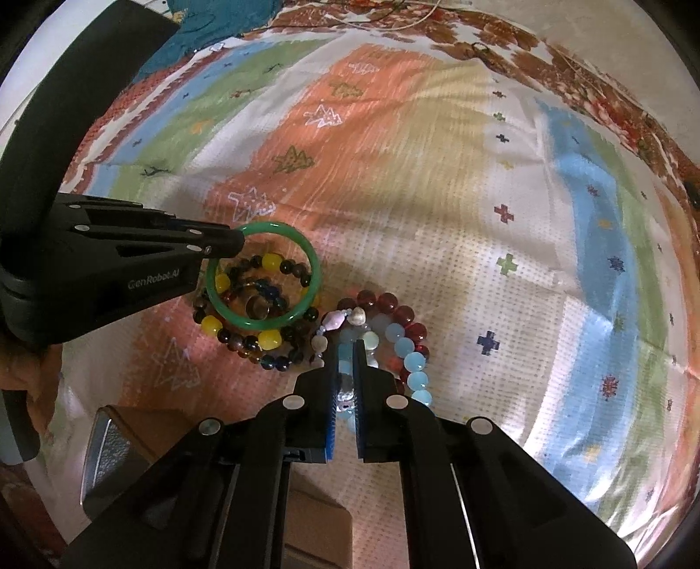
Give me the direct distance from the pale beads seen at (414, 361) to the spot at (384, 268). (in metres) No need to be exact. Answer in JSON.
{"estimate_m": 0.06}

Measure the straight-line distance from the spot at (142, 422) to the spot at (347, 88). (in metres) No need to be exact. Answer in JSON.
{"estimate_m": 0.39}

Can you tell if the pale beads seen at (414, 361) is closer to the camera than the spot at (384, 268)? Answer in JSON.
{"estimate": true}

